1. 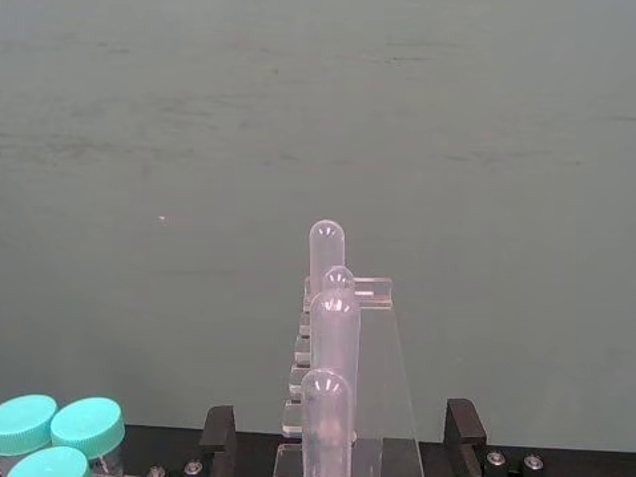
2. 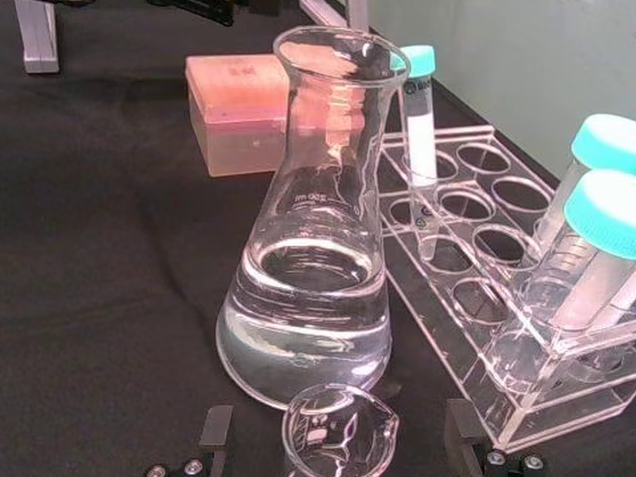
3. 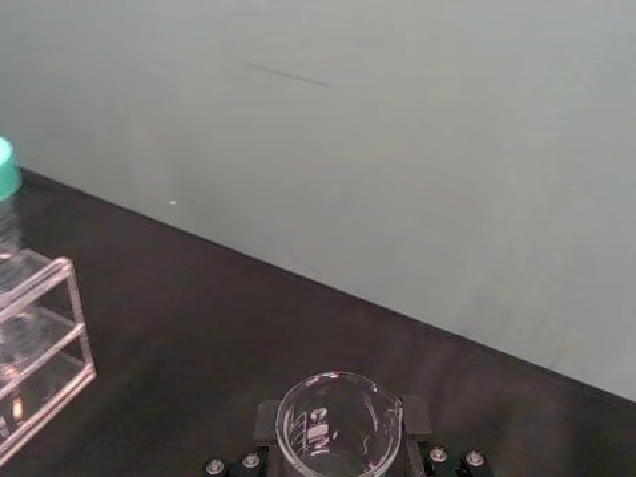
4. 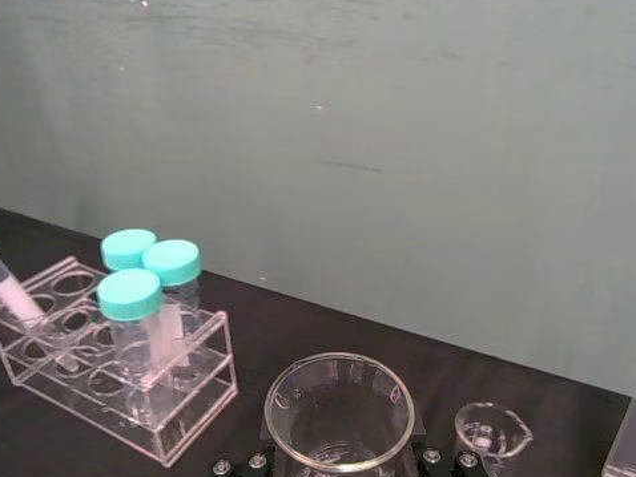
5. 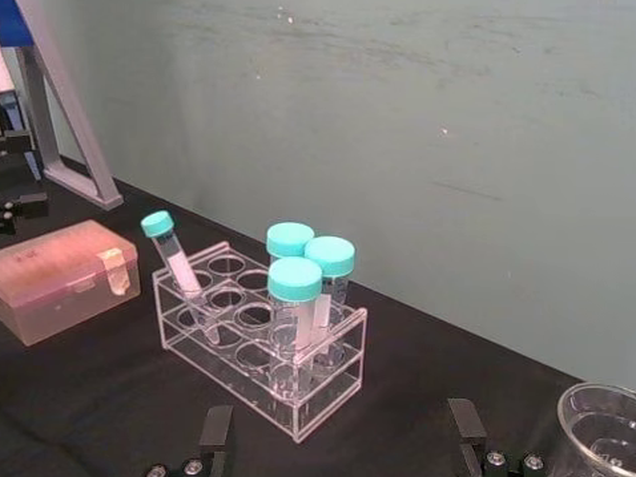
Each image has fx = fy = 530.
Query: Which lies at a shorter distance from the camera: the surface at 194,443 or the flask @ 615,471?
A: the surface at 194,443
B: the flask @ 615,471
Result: B
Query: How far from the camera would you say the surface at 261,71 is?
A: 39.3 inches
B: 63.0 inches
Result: A
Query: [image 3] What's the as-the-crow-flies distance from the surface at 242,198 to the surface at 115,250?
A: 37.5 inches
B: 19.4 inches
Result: B
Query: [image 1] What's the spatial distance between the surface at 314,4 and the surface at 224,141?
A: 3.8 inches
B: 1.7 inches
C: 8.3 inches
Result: C
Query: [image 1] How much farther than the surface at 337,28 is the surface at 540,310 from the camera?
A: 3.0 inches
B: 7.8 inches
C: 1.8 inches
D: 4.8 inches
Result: D
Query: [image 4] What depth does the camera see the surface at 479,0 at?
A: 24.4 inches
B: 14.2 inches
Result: A
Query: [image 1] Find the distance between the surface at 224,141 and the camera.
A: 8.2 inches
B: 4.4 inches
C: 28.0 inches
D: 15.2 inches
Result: C
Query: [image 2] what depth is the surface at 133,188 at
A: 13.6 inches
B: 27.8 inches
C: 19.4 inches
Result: A
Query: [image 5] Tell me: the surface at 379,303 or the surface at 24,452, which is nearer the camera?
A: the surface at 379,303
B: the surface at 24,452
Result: B
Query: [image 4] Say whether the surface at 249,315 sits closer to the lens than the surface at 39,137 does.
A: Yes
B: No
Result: A
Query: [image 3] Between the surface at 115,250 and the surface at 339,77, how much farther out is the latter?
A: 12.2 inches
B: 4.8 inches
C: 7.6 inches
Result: A
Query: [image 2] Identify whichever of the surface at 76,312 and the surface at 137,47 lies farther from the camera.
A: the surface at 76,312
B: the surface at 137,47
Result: B
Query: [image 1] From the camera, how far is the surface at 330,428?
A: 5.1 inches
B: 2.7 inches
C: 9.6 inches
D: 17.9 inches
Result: A
